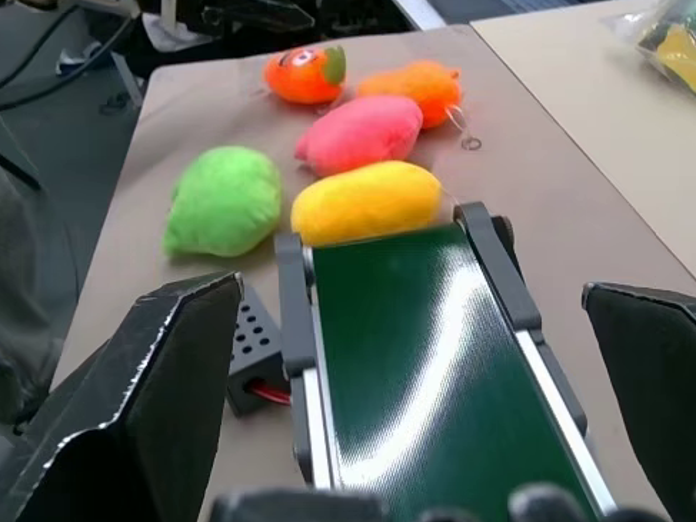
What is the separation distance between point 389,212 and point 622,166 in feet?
0.656

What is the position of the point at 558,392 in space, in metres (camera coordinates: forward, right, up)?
(0.210, 0.079, -0.049)

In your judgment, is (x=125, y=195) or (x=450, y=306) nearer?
(x=450, y=306)

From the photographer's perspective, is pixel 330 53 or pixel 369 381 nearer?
pixel 369 381

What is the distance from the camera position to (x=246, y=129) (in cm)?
53.0

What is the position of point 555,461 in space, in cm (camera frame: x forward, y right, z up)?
(19.0, 7.1, -6.8)

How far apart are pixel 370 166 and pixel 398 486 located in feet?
0.785

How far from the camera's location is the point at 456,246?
278 millimetres

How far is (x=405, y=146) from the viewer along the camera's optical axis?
42.6cm

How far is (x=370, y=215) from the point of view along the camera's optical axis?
1.170 ft

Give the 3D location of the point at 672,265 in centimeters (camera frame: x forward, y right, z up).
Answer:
(34.0, 20.1, -0.2)

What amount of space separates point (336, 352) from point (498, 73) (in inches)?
17.09

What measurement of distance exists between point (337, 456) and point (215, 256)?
0.225m

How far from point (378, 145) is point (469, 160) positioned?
86 millimetres

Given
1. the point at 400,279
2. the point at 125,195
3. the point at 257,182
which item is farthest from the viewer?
the point at 125,195

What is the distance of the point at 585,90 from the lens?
525mm

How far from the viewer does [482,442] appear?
199 millimetres

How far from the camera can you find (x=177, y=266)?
394 mm

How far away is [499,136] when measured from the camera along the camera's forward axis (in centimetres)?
47.8

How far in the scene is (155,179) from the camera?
1.584ft

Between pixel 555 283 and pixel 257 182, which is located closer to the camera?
pixel 555 283

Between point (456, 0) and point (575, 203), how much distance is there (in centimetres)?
80.5

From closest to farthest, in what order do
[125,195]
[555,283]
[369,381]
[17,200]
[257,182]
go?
[369,381]
[555,283]
[257,182]
[125,195]
[17,200]
